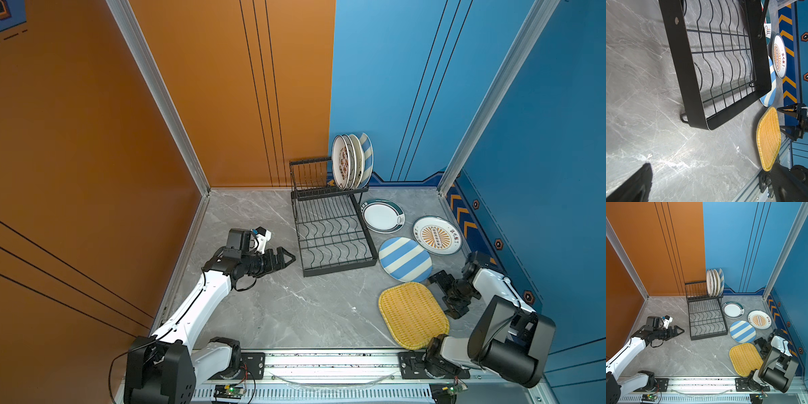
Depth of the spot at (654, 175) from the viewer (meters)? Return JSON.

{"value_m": 0.203}

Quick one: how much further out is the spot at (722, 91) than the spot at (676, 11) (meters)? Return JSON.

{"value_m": 0.135}

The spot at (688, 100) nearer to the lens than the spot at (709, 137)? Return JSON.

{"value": true}

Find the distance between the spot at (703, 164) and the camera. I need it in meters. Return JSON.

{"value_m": 0.271}

